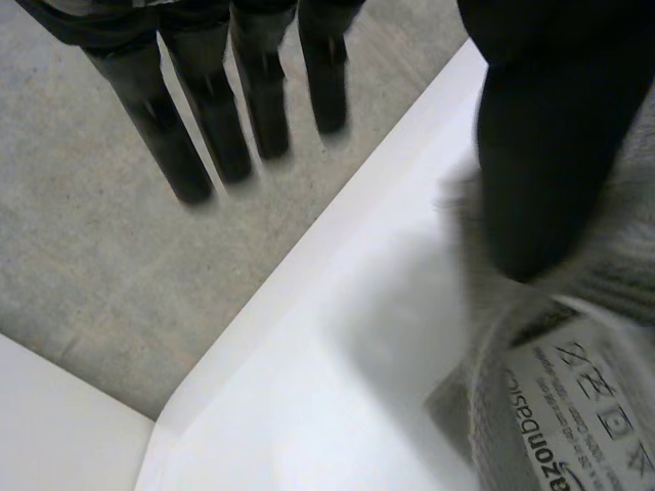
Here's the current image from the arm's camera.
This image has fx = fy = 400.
Input: The point at 1,158 to the point at 403,83, how far? I need it in mm.
Output: Around 482 mm.
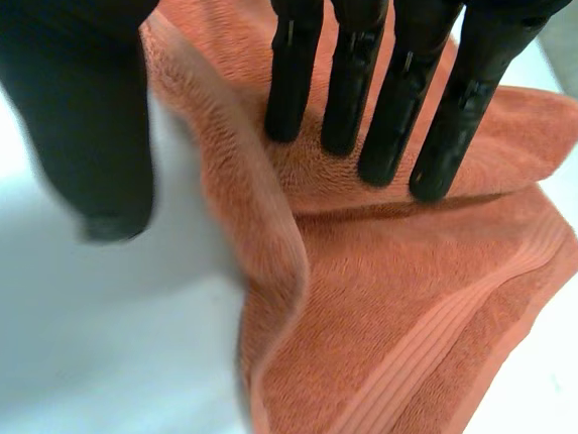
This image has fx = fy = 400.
Input: The point at 98,371 to the point at 504,401, how far? I need it in mm.
Output: Around 272 mm.
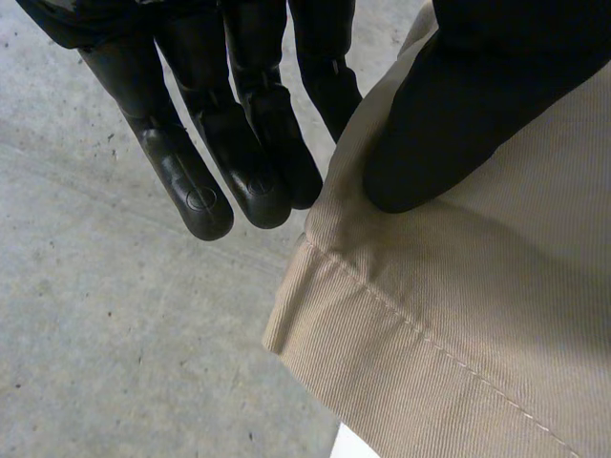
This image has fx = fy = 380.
Input: The point at 33,42 to the point at 137,267, how far? I need it in mm.
Output: Around 359 mm.
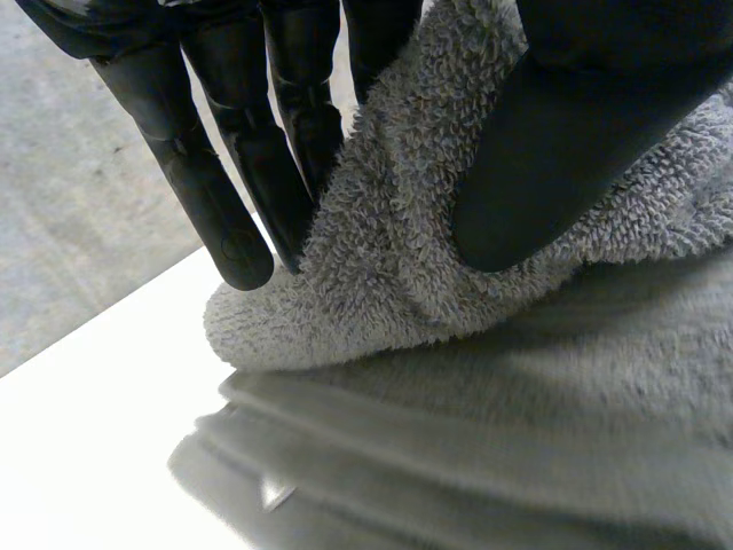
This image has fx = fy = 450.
Input: The point at 132,269 to the point at 57,351, how far? I need it in mm.
Output: Around 143 mm.
